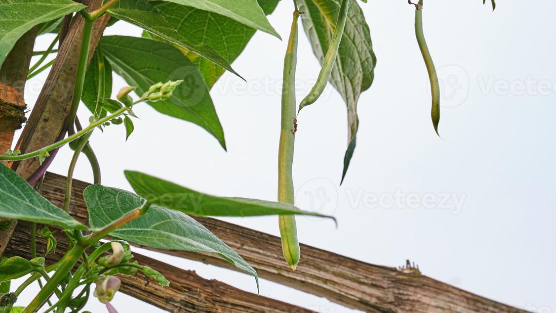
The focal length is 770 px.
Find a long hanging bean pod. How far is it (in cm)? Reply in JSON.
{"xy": [288, 148], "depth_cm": 44.2}
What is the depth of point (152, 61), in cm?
54.5
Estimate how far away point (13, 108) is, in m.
0.427
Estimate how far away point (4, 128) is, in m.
0.426
